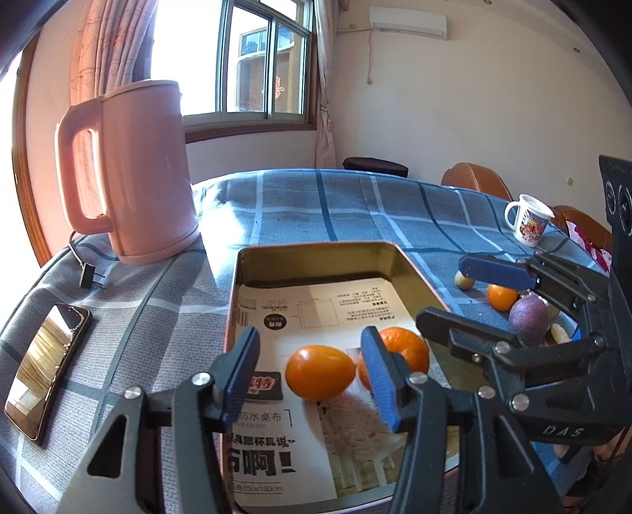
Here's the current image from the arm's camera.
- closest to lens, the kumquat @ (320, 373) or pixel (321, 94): The kumquat @ (320, 373).
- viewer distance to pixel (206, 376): 0.075 m.
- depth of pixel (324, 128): 2.110 m.
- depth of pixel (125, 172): 0.203 m.
